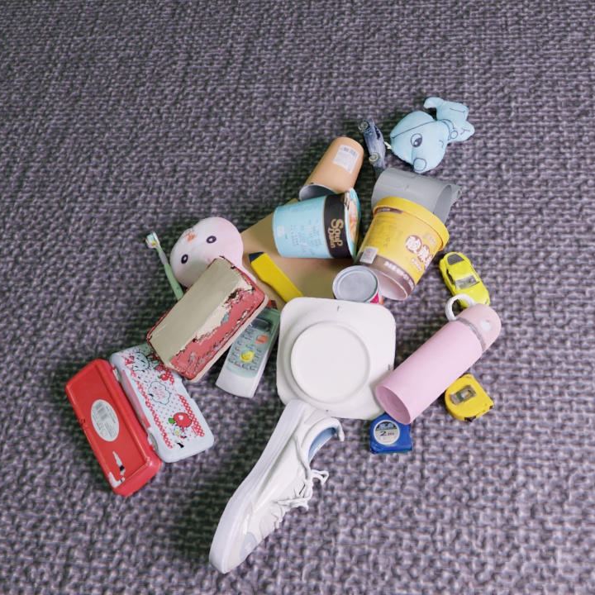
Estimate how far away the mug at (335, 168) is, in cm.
122.2
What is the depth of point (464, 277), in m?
1.10
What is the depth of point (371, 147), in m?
1.23
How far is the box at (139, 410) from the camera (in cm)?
105.5
